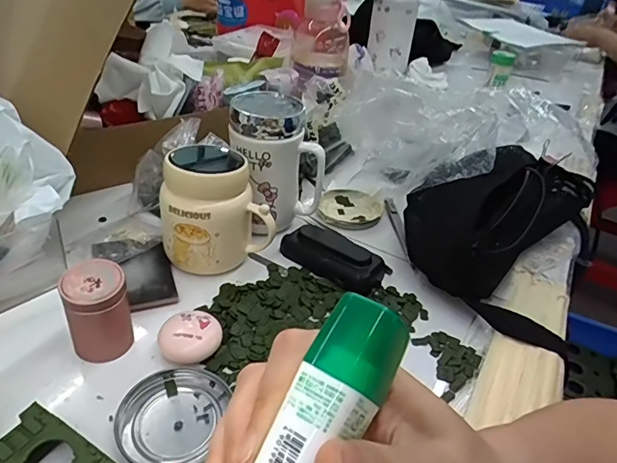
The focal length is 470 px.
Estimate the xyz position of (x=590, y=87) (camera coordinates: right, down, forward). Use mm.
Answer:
(785, -401, 1315)

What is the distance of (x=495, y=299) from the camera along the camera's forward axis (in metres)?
0.477

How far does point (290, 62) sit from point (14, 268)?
24.15 inches

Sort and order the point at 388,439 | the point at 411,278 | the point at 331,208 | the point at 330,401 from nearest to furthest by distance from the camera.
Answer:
the point at 330,401, the point at 388,439, the point at 411,278, the point at 331,208

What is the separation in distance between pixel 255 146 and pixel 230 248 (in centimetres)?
10.2

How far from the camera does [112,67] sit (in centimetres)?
54.2

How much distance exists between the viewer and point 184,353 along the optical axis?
363 millimetres

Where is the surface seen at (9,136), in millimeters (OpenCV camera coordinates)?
(-260, -82, 411)

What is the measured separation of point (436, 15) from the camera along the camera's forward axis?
5.661ft

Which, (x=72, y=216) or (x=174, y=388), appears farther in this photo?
(x=72, y=216)

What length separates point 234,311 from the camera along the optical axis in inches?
16.40

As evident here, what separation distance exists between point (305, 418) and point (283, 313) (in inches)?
11.05

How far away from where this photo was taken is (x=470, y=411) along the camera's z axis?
1.183ft

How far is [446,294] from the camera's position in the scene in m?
0.454

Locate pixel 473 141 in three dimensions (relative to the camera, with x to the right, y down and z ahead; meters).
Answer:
(0.145, -0.079, 0.415)

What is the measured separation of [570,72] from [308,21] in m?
1.001

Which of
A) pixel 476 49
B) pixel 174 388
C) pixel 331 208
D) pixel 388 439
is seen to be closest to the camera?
pixel 388 439

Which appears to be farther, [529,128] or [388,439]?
[529,128]

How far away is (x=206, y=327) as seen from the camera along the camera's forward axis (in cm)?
37.7

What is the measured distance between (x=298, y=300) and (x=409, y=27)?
0.821 meters

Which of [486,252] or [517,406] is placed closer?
[517,406]

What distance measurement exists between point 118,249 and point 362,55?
638 millimetres

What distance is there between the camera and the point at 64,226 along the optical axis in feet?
1.700
